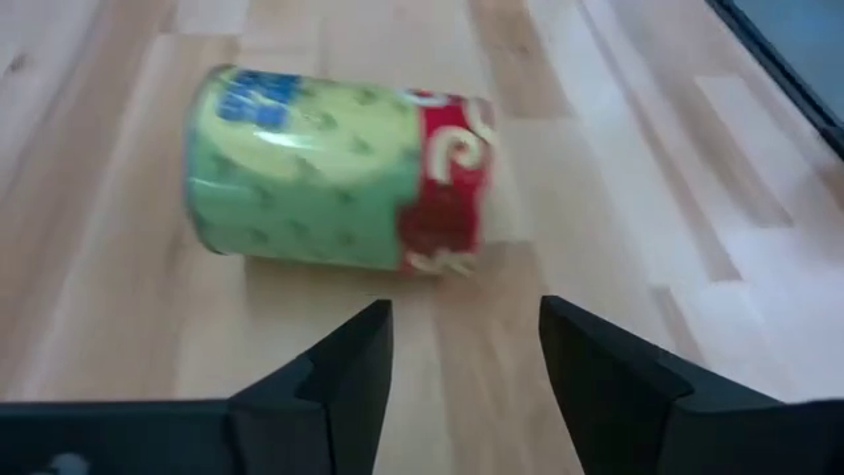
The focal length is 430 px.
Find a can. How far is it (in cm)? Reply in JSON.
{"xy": [338, 166], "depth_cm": 11.8}
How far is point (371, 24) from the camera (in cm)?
25.7
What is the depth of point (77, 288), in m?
0.153
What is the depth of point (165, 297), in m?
0.154
